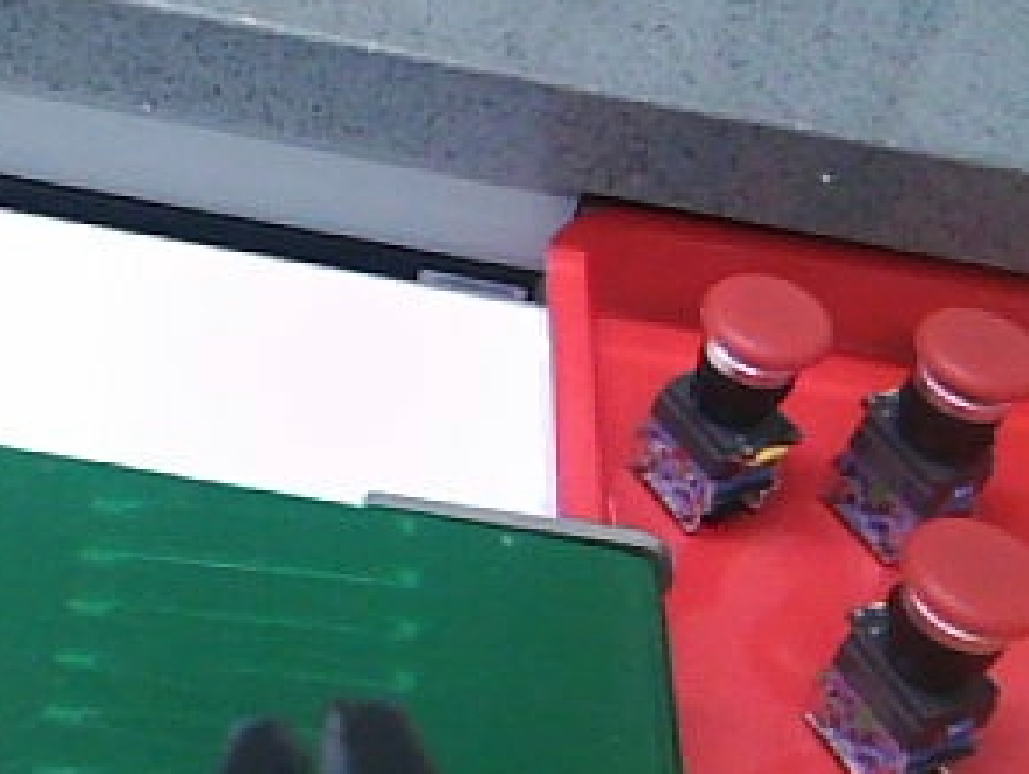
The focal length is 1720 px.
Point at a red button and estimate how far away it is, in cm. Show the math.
Pixel: (978, 586)
Endpoints: (944, 520), (1005, 642)
Apparent size = √((1005 − 944)² + (642 − 520)²) = 136 px
Physical size ≈ 3.4 cm
Depth = focal length × physical size / apparent size = 1720 × 3.4 / 136 = 43.0 cm
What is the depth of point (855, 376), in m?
0.599
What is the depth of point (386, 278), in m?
0.605
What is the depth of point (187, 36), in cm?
53.3
